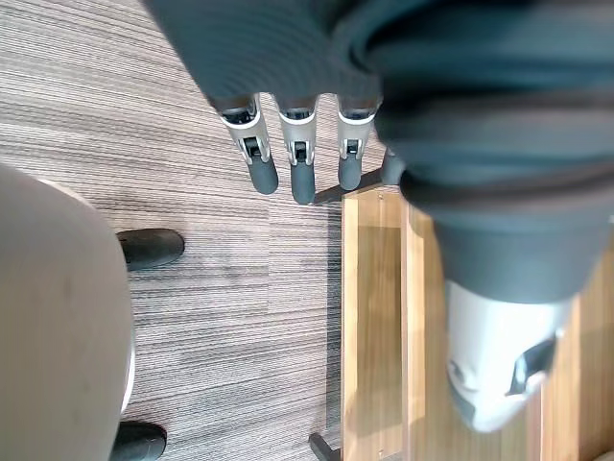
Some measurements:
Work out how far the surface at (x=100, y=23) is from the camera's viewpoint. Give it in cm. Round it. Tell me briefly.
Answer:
I'd estimate 46 centimeters.
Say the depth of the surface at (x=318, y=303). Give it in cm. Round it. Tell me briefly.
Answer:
About 65 centimeters from the camera.
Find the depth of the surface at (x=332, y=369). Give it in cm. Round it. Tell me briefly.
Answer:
Close to 66 centimeters.
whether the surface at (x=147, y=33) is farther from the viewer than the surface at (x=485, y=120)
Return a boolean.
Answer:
true
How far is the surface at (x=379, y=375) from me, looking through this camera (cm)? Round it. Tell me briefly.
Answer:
It's about 58 centimeters away.
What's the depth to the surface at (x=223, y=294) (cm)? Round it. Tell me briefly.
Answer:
55 centimeters from the camera.
